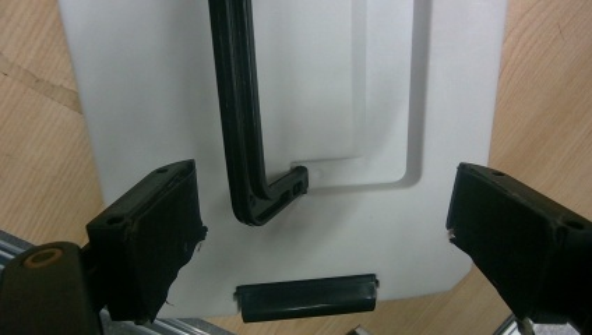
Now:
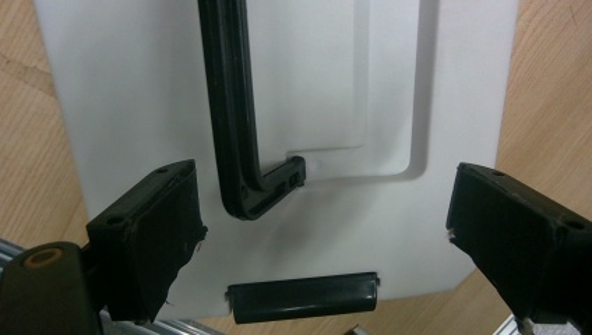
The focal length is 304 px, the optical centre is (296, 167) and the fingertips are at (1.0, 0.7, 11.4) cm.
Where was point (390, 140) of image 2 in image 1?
[386, 150]
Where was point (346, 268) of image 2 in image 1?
[347, 270]
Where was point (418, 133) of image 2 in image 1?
[413, 143]
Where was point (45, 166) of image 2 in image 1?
[68, 175]
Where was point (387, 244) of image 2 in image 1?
[385, 248]
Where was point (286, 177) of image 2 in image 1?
[290, 186]
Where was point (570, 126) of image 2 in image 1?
[561, 135]
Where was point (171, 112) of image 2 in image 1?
[185, 123]
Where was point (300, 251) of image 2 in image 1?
[304, 254]
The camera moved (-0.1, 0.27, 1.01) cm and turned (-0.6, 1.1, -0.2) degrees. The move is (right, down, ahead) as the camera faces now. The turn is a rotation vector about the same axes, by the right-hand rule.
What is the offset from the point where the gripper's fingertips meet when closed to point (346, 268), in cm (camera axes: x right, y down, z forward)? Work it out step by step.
Same point in image 1: (347, 270)
Lens distortion: small
Corrected for the turn = (347, 270) rotated by (0.6, -1.1, 0.2) degrees = (340, 266)
Parallax in x = 340 - 346 = -6 px, too small to triangulate
Depth by eye ~ 14.5 cm
Right of the camera = (x - centre x) * depth / focal length = (346 - 296) * 14.5 / 304 = 2.4 cm
Down from the camera = (y - centre y) * depth / focal length = (268 - 167) * 14.5 / 304 = 4.8 cm
Offset = (right, down, depth) - fingertips = (2.4, 4.8, 14.5) - (1.0, 0.7, 11.4) = (1.4, 4.1, 3.1) cm
Is that point where the fingertips would close? no
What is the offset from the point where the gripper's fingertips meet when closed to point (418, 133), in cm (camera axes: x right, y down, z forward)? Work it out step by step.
Same point in image 1: (413, 143)
Lens distortion: small
Corrected for the turn = (413, 143) rotated by (0.6, -1.1, 0.2) degrees = (407, 140)
Parallax in x = 407 - 418 = -11 px
Pixels from centre = 407 - 296 = 111 px
Depth = (focal length * move right - pixels from centre * move ahead) / parallax = (304 * (-0.1) - 111 * 1.01) / (-11) = (-30.4 - 112.11) / (-11) = -142.51 / (-11) = 13.0 cm
Right of the camera = (x - centre x) * depth / focal length = (418 - 296) * 13.0 / 304 = 5.2 cm
Down from the camera = (y - centre y) * depth / focal length = (133 - 167) * 13.0 / 304 = -1.5 cm
Offset = (right, down, depth) - fingertips = (5.2, -1.5, 13.0) - (1.0, 0.7, 11.4) = (4.2, -2.2, 1.6) cm
Is that point where the fingertips would close? no
